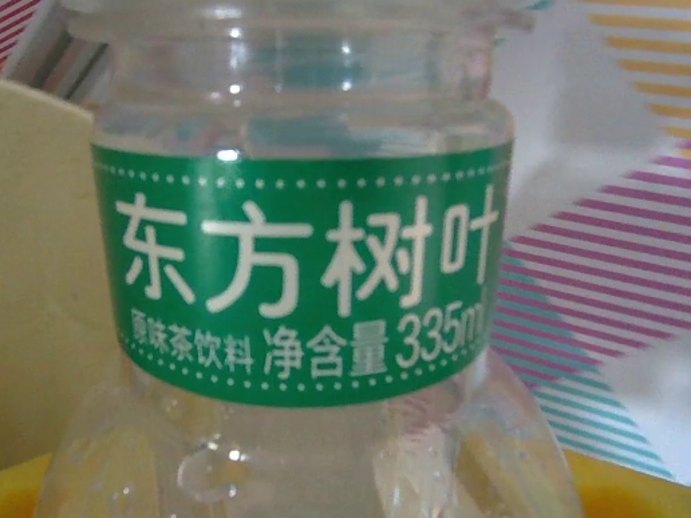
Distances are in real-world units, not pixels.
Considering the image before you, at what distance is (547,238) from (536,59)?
3.59 inches

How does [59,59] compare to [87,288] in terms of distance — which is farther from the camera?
[59,59]

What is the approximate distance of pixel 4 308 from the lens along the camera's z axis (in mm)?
201

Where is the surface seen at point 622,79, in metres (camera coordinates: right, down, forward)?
(0.127, -0.083, 0.250)

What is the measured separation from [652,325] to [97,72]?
36.8 cm

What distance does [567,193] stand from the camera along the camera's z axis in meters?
0.275

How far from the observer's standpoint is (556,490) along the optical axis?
0.229 ft

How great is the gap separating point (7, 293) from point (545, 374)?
0.281 metres

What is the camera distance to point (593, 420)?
12.38 inches

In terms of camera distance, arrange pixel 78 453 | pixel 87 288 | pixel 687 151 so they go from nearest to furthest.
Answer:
pixel 78 453, pixel 87 288, pixel 687 151

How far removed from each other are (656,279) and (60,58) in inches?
14.57

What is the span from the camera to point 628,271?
0.278m

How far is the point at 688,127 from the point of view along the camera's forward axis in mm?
248

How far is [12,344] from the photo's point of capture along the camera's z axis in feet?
0.700

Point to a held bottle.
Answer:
(301,284)

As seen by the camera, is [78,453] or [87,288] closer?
[78,453]

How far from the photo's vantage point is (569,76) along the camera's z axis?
10.09 inches

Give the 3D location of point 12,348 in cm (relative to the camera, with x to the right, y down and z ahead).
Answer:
(-14.3, 3.9, 21.4)
